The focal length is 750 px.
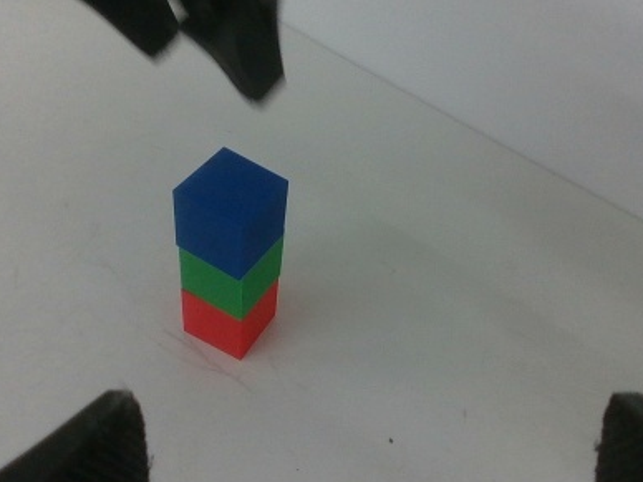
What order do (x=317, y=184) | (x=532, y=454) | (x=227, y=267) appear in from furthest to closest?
(x=317, y=184) > (x=532, y=454) > (x=227, y=267)

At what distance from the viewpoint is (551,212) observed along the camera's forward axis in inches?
26.90

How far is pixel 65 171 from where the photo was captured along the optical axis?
2.087 feet

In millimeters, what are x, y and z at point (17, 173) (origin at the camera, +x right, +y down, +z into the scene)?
(-252, -56, 629)

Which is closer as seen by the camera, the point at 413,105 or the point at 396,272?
the point at 396,272

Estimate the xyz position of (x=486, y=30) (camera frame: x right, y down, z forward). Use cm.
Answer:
(15.2, -19.4, 68.9)

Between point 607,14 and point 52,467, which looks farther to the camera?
point 607,14

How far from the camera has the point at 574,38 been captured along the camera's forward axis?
25.15 inches

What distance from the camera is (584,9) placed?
61.9 cm

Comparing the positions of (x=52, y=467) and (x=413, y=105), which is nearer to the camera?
(x=52, y=467)

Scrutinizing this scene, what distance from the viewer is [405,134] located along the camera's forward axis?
2.382 feet

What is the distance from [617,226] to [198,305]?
0.396 m

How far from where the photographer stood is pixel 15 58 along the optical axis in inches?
28.49

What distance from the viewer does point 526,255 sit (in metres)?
0.645

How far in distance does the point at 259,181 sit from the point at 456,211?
0.270 metres

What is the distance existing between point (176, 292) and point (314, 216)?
138 mm

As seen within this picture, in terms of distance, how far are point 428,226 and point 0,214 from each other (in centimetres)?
35.0

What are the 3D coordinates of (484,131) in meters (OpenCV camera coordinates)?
(0.165, -0.111, 0.755)

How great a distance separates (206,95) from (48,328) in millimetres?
285

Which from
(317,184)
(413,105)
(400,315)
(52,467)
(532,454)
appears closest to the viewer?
(52,467)

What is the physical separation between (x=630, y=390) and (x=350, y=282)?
0.228m

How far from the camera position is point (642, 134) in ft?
2.139

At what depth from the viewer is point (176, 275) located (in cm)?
58.0
